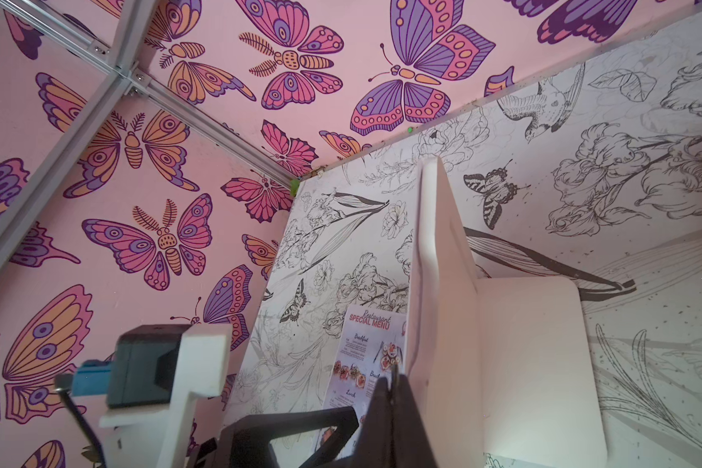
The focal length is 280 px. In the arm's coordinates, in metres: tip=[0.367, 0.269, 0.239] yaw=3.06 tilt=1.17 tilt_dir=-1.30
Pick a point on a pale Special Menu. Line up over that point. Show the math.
Pale Special Menu: at (373, 334)
Where the gripper would land: (556, 417)
Offset right in the picture ≈ -0.211 m
Offset up in the picture ≈ 0.098 m
Picture right, in the arm's axes = (cos(yaw), sin(yaw)) = (cos(3.06), sin(3.06)) = (-0.997, 0.082)
Picture up, in the arm's axes = (-sin(yaw), cos(yaw)) = (-0.082, -0.997)
Move = offset right × picture right + offset up × picture up = -0.211 × (-0.997, 0.082) + 0.098 × (-0.082, -0.997) = (0.202, -0.115) m
New position = tip + move = (0.367, 0.269) + (0.202, -0.115) = (0.569, 0.154) m
Length of the move = √(0.202² + (-0.115)²) = 0.232 m
Lined up already (within 0.02 m)? 0.232 ≥ 0.02, so no
